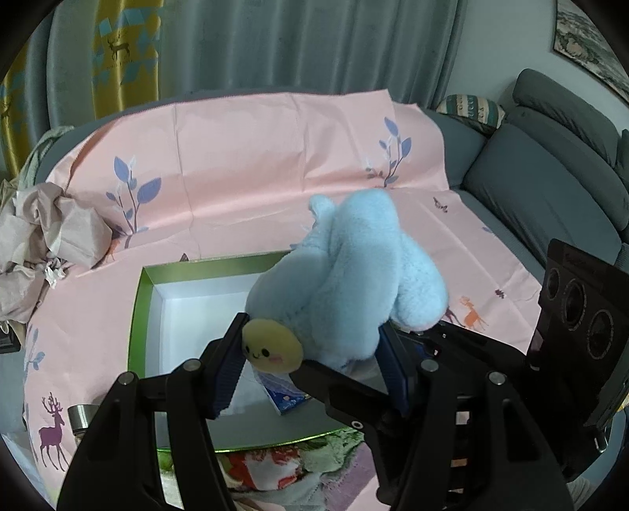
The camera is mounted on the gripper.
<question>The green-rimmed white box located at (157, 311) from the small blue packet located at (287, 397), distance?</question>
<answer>About 19.1 cm.</answer>
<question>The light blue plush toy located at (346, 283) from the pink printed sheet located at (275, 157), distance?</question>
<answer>About 42.1 cm.</answer>
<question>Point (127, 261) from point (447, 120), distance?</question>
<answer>About 105.9 cm.</answer>
